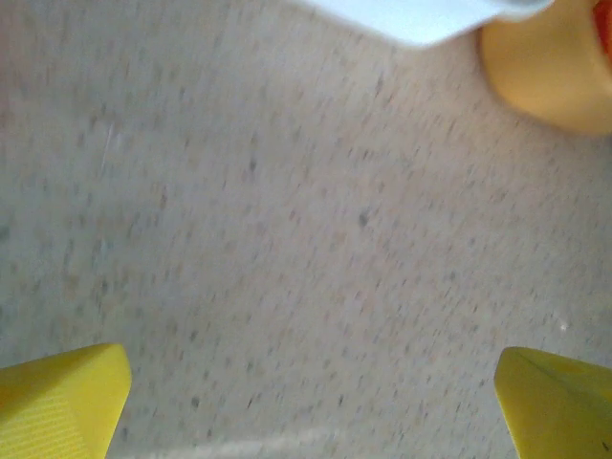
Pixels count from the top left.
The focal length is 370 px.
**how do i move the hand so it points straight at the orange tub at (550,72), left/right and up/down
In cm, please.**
right 12.4 cm, then up 5.8 cm

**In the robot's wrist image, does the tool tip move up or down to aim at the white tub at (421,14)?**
up

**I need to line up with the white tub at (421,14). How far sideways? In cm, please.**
right 4.7 cm

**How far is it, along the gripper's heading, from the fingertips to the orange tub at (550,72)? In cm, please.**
14.4 cm

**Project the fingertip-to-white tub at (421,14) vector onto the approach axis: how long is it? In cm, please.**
12.1 cm

